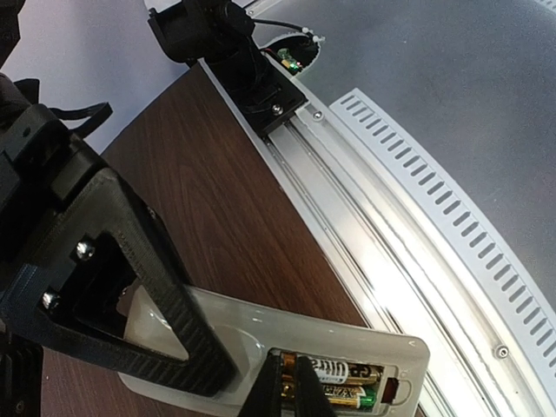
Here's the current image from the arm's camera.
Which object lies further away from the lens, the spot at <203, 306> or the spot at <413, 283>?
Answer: the spot at <413, 283>
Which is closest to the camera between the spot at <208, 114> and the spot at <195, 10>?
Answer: the spot at <195, 10>
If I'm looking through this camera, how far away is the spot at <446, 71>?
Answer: 9.9 in
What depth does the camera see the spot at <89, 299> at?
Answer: 4.2 in
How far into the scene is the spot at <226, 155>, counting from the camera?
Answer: 13.0 in
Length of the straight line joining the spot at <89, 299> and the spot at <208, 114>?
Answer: 12.5 in
